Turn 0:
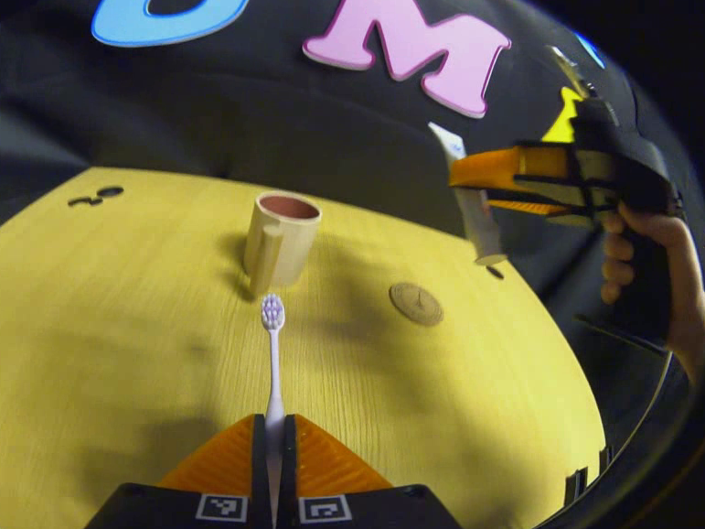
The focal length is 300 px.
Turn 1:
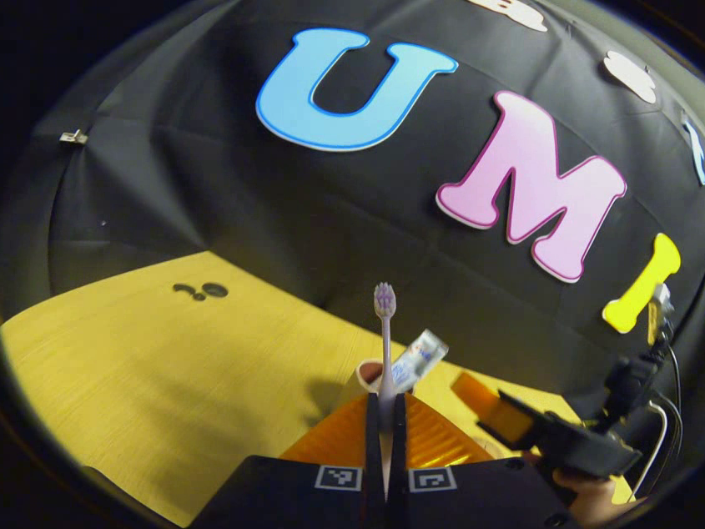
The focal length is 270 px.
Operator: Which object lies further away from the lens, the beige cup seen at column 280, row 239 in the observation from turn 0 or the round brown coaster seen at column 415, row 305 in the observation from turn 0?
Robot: The round brown coaster
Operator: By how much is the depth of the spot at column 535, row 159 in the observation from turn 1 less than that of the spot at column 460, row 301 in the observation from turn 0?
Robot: 13.4 centimeters
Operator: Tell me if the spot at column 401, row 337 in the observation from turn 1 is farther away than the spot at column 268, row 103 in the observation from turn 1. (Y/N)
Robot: Y
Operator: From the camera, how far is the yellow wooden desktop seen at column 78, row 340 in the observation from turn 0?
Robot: 16.9 centimeters
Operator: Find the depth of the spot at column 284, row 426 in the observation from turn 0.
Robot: 11.4 centimeters
